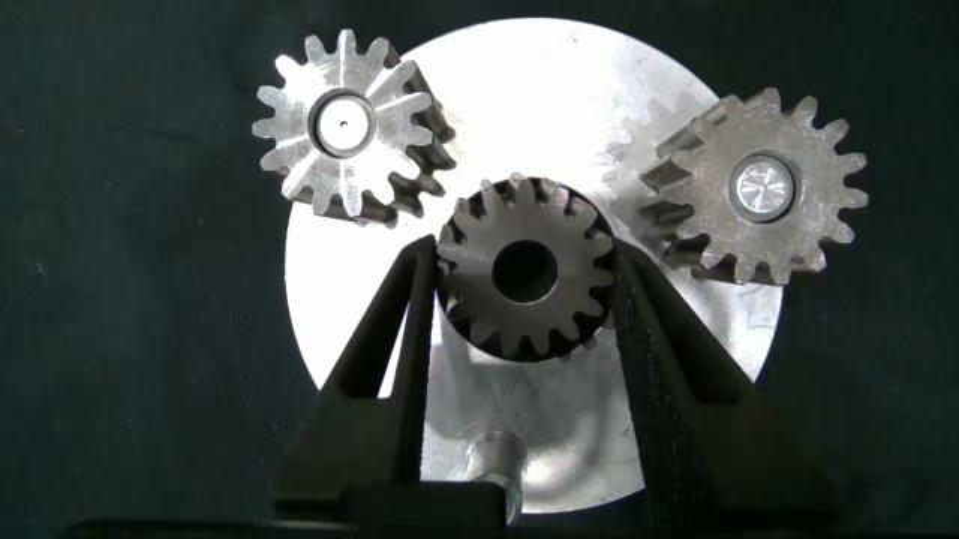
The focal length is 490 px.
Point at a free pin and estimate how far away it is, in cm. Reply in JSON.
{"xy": [492, 452], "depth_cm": 12.3}
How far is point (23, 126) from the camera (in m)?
0.149
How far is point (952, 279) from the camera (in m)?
0.134
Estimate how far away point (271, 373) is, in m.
0.146
